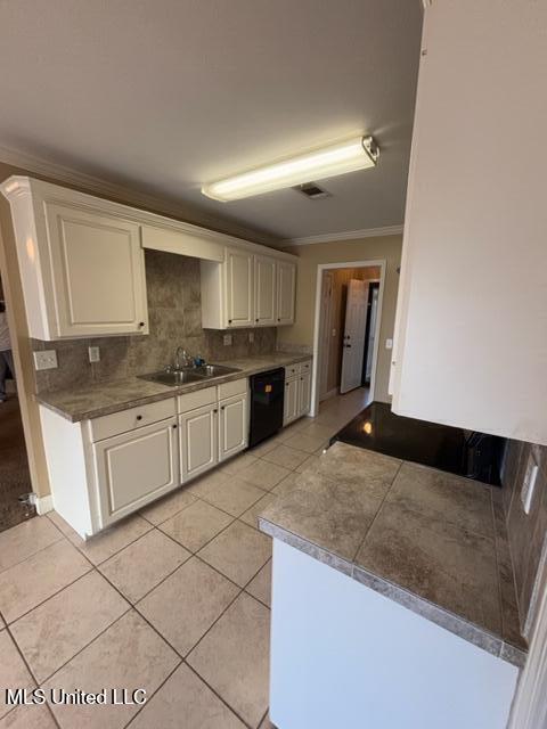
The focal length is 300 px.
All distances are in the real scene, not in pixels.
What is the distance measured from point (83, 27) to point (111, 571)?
8.05ft

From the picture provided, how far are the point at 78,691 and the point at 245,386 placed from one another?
212 centimetres

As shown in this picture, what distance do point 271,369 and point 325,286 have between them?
159cm

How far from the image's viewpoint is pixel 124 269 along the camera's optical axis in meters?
2.14

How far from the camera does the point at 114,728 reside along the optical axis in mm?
1120

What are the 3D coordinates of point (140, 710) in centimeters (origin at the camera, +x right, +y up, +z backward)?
(-51, -134, -117)

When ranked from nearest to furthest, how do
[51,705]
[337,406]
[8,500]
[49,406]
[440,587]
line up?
[440,587], [51,705], [49,406], [8,500], [337,406]

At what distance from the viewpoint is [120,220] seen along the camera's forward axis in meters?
2.07

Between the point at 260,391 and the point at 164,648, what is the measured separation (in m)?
2.05

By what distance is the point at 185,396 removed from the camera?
2.33 m

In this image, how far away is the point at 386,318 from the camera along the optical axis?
3.49 m

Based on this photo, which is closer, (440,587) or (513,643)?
(513,643)

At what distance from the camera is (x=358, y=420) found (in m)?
1.77

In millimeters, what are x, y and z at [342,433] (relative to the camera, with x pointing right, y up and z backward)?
(359, -359, -1576)

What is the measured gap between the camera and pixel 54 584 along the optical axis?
166cm

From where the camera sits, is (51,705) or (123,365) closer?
(51,705)

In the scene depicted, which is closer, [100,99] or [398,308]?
[398,308]

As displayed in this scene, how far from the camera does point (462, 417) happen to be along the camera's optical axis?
1.99 ft

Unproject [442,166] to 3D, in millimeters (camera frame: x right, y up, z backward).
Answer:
(316, 369, -564)

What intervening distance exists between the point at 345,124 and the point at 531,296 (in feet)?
4.86

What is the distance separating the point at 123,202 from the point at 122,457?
6.39 feet

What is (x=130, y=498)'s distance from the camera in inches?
81.1

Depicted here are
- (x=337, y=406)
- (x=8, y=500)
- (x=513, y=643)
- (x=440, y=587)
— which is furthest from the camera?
(x=337, y=406)
